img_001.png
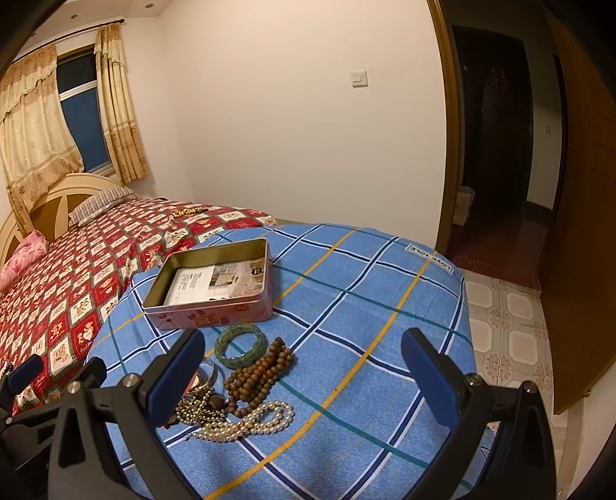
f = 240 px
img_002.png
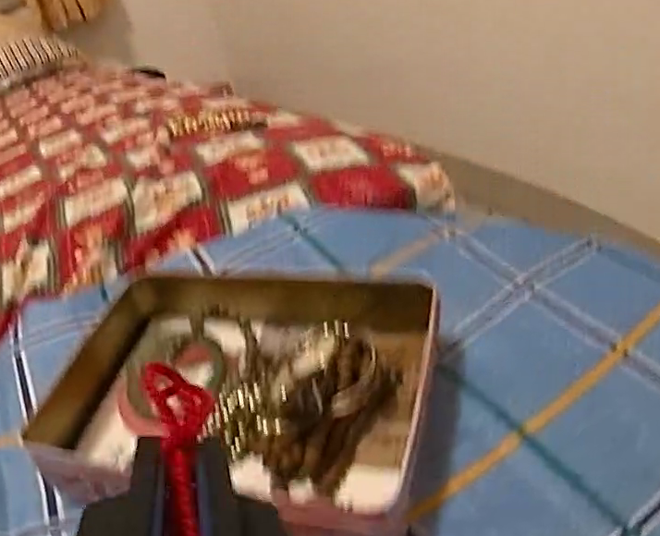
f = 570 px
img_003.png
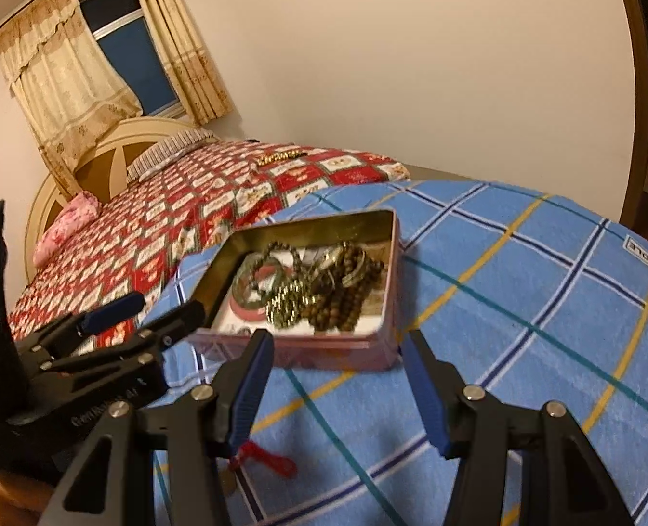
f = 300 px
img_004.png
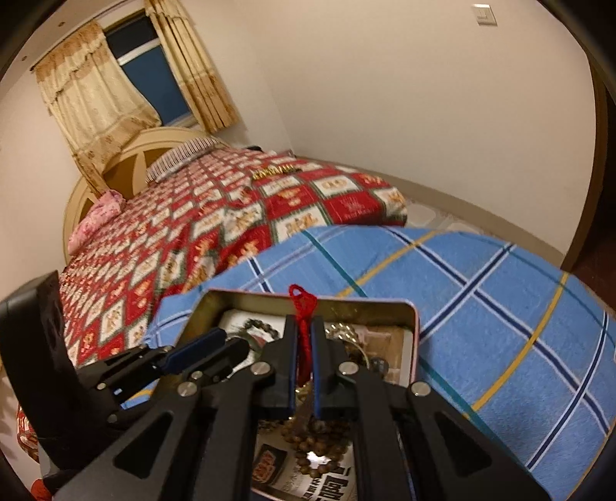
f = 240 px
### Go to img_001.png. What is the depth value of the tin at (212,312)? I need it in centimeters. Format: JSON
{"value_cm": 29.5}

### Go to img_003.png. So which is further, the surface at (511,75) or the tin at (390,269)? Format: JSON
{"value": "surface at (511,75)"}

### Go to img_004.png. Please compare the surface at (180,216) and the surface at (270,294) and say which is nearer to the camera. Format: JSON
{"value": "surface at (270,294)"}

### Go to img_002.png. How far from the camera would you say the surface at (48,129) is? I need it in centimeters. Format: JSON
{"value_cm": 98.3}

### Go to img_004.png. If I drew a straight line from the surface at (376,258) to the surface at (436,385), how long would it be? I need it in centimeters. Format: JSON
{"value_cm": 13.7}

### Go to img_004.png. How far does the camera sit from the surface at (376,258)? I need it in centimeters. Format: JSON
{"value_cm": 23.2}

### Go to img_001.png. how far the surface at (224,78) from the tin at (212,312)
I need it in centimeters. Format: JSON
{"value_cm": 181.8}

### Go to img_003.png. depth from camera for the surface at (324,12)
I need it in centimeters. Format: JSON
{"value_cm": 119.9}

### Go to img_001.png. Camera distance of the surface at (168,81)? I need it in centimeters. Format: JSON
{"value_cm": 158.3}

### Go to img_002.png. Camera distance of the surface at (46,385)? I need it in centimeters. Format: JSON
{"value_cm": 33.0}

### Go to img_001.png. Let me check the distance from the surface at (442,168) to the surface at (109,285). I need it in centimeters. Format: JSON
{"value_cm": 138.2}

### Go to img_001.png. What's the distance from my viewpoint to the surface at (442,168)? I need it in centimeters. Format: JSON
{"value_cm": 95.1}

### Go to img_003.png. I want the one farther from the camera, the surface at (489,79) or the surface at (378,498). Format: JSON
{"value": "surface at (489,79)"}

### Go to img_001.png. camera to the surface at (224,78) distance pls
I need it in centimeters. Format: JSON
{"value_cm": 129.7}

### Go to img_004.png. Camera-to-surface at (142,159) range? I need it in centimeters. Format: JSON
{"value_cm": 152.6}

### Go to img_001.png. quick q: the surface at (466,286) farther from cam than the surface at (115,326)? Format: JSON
{"value": true}

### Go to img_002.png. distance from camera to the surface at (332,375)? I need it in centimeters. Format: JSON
{"value_cm": 28.1}

